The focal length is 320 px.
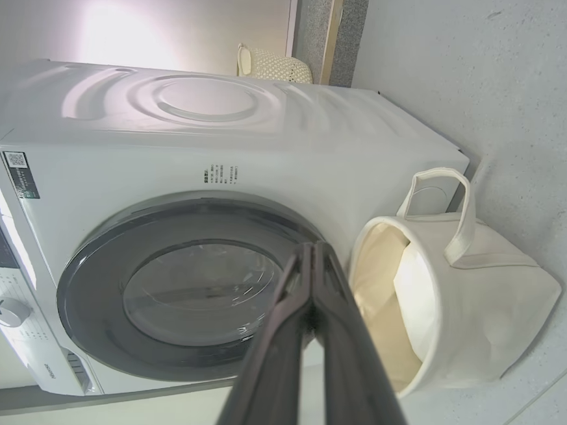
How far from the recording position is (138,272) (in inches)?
21.40

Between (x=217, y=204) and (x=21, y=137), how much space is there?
0.242 metres

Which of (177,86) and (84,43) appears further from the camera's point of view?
(84,43)

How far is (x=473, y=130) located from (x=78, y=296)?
0.728 metres

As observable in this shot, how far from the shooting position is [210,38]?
3.917 feet

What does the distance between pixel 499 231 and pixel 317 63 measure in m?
0.788

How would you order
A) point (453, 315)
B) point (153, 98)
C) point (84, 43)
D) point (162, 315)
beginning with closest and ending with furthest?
point (453, 315) → point (153, 98) → point (162, 315) → point (84, 43)

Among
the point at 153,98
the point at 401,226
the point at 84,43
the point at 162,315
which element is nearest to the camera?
the point at 401,226

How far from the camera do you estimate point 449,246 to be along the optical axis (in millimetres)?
392

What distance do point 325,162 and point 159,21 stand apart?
3.280ft

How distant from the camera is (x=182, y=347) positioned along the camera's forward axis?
0.691 meters

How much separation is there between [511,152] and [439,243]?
0.239m

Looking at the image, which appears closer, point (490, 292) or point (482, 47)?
point (490, 292)

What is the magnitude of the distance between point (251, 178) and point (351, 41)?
2.461ft

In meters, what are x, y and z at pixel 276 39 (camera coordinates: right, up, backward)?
(-0.029, 0.671, -1.239)

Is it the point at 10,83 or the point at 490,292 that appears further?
the point at 10,83

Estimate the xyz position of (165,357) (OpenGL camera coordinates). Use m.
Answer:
(-0.238, -0.295, -0.674)

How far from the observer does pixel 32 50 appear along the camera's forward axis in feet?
3.607

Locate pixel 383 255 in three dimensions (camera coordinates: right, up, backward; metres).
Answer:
(0.196, -0.087, -0.620)

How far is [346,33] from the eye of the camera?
0.975 m

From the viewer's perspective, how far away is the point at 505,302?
39.2 cm

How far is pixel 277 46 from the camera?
49.32 inches

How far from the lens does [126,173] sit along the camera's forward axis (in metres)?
0.447
